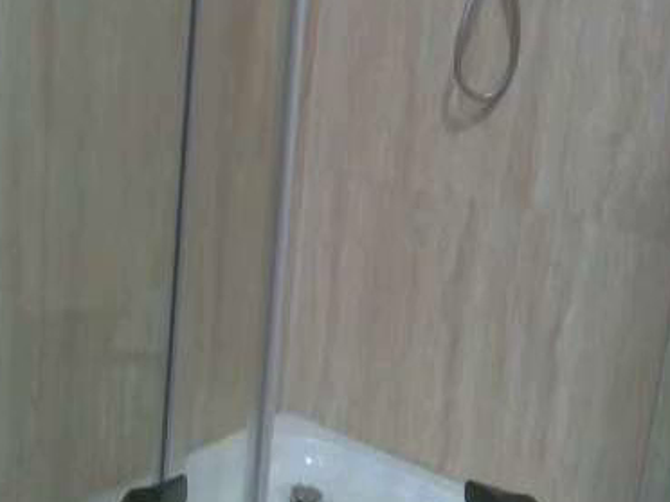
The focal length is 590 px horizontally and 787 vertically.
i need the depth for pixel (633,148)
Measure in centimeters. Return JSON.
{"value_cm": 110.2}

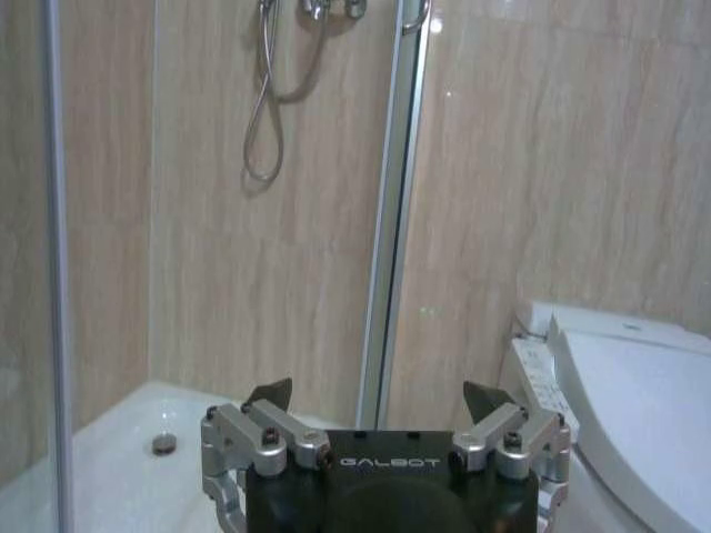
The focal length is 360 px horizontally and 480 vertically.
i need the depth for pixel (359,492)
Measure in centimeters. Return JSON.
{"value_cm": 12.3}

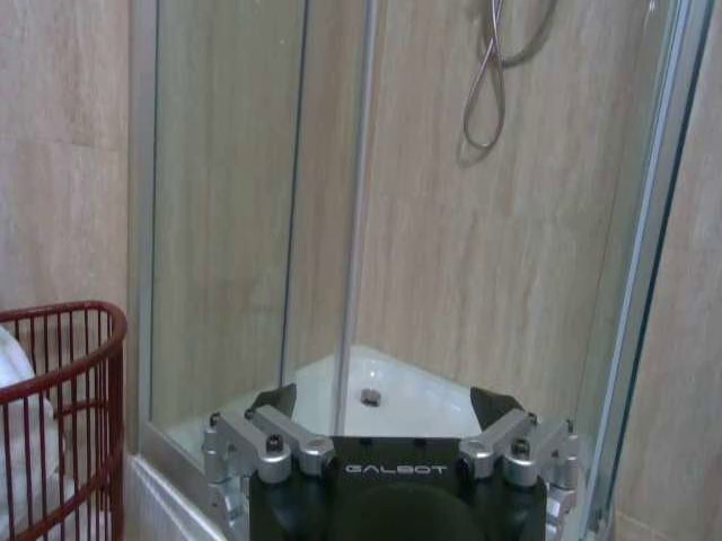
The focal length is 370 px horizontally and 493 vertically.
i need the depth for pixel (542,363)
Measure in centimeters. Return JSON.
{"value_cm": 111.2}

